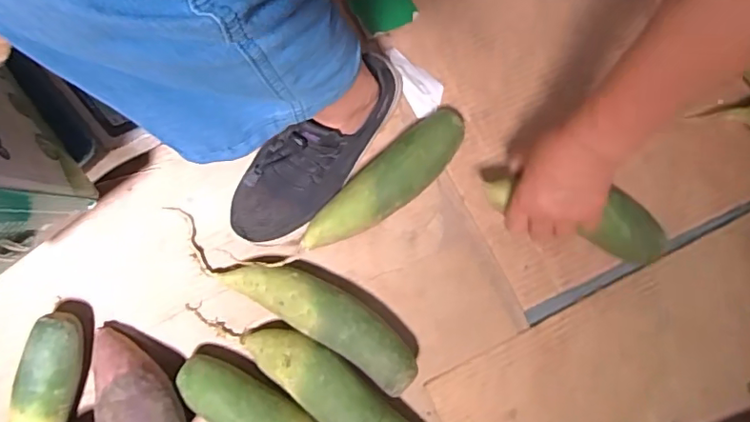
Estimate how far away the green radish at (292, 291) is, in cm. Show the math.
Edge pixels: (166, 208), (416, 374)
Real span ≈ 30.8 cm
Apparent span = √((416 − 166)² + (374 − 208)²) = 300 px
Focal length ≈ 550 px
Depth = focal length × real span ÷ apparent span = 550 × 30.8 ÷ 300 = 56.5 cm
